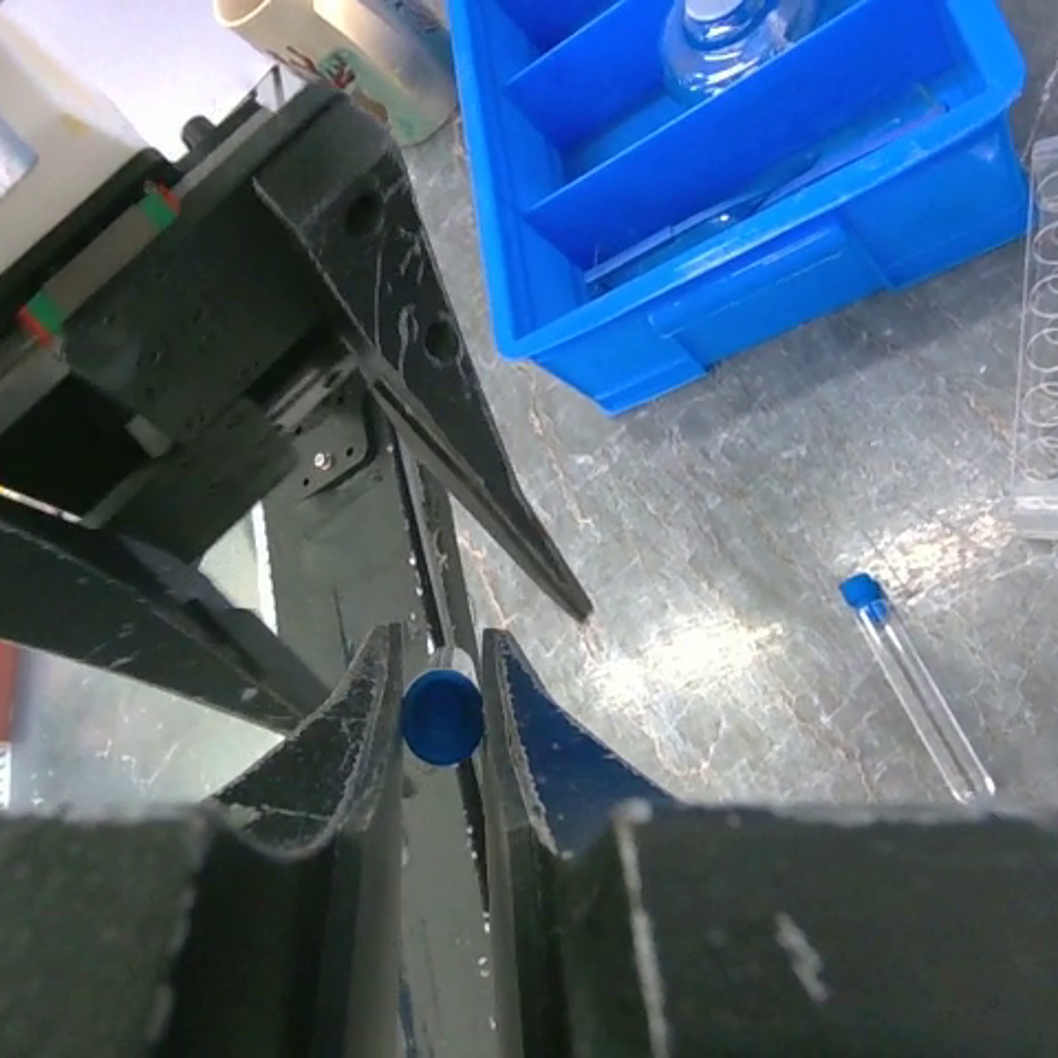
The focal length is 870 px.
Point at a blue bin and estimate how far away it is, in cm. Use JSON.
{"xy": [662, 236], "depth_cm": 41.3}
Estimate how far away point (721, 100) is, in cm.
35.2
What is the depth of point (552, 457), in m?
0.44
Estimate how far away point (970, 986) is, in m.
0.03
